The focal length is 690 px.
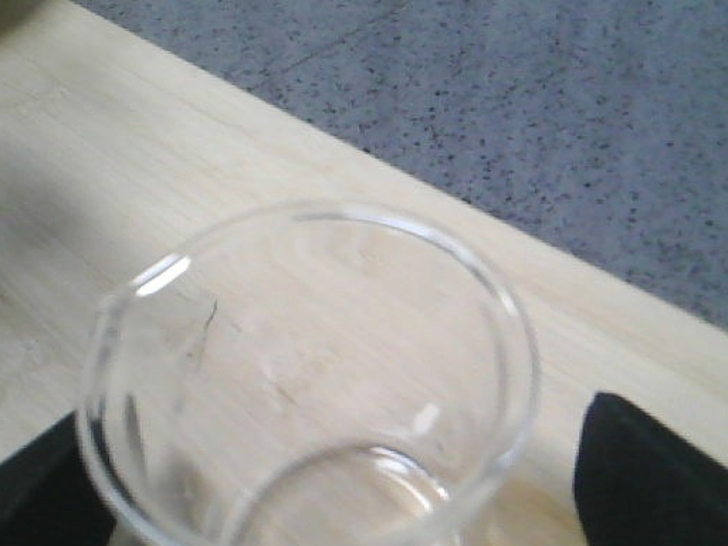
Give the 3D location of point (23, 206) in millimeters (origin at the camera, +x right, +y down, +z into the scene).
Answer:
(-93, -18, 190)

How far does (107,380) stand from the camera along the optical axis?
11.2cm

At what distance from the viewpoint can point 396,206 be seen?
18.1 centimetres

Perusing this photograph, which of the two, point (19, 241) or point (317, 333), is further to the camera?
point (19, 241)

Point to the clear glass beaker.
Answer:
(312, 399)

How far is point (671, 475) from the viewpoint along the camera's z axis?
90mm

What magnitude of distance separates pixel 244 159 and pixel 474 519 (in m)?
0.12

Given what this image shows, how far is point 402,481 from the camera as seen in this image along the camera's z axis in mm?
128

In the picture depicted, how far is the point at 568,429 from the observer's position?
13.3 centimetres

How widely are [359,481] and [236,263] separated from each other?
2.48 inches

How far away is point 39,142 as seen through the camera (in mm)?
211

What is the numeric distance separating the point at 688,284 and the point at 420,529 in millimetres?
105

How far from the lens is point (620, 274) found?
18.4cm

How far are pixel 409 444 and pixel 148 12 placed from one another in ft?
0.83

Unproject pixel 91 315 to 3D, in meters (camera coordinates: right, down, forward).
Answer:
(-0.063, 0.010, 0.162)

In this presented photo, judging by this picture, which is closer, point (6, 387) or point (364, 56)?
point (6, 387)

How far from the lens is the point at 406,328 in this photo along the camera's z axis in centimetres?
15.2

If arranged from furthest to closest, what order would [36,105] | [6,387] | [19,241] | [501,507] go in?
[36,105], [19,241], [6,387], [501,507]
